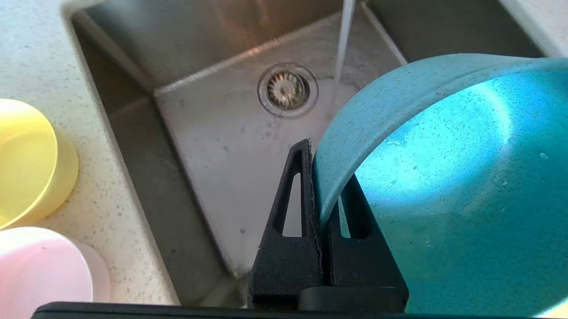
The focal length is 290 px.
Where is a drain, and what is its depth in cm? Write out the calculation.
Location: (287, 89)
Opposite edges: (258, 89), (317, 89)
Size in pixels = 317 - 258 = 59 px
True size ≈ 12.2 cm
Depth = focal length × true size / size in pixels = 290 × 12.2 / 59 = 60.0 cm
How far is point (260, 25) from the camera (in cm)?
54.2
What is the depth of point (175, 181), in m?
0.444
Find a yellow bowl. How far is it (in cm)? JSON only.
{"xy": [27, 160], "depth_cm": 28.9}
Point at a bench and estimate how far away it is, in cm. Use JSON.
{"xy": [111, 213], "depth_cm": 28.3}
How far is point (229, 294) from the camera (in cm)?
39.0
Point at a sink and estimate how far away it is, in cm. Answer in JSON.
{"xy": [231, 133], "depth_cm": 55.3}
